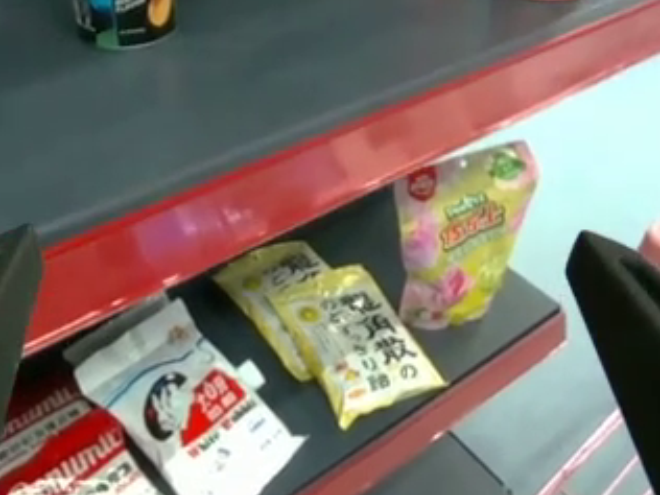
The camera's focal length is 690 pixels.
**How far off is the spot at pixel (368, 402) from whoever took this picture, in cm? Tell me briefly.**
Relative to the camera, the spot at pixel (368, 402) sits at a depth of 70.1 cm.

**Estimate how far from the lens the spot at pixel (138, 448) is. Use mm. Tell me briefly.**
The distance between the lens and the spot at pixel (138, 448) is 650 mm.

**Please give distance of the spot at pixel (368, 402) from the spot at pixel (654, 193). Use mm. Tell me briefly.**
The distance from the spot at pixel (368, 402) to the spot at pixel (654, 193) is 1541 mm.

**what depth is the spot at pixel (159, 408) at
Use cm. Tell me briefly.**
Relative to the camera, the spot at pixel (159, 408) sits at a depth of 63.9 cm.

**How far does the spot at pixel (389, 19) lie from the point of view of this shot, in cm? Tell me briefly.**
The depth of the spot at pixel (389, 19) is 46.2 cm.

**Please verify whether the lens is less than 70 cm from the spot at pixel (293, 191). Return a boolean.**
True

